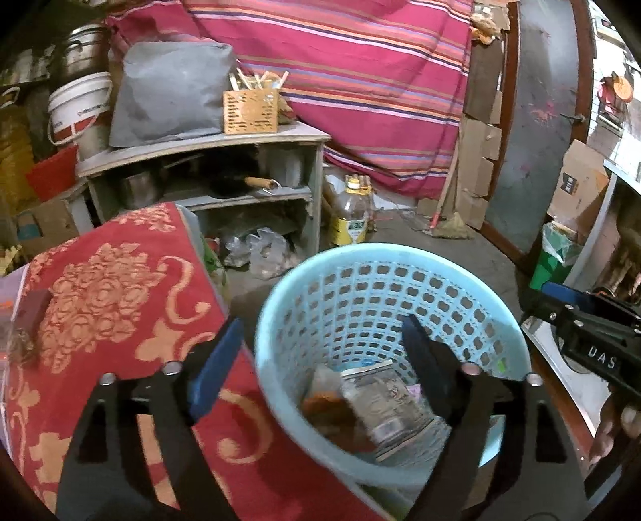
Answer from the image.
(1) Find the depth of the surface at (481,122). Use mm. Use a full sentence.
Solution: From the look of it, the surface at (481,122) is 1146 mm from the camera.
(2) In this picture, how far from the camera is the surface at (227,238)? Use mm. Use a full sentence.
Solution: The camera is separated from the surface at (227,238) by 885 mm.
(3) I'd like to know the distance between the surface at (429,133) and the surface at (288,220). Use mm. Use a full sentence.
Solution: The Euclidean distance from the surface at (429,133) to the surface at (288,220) measures 902 mm.
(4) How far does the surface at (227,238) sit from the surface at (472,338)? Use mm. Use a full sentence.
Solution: The vector from the surface at (472,338) to the surface at (227,238) has a length of 849 mm.
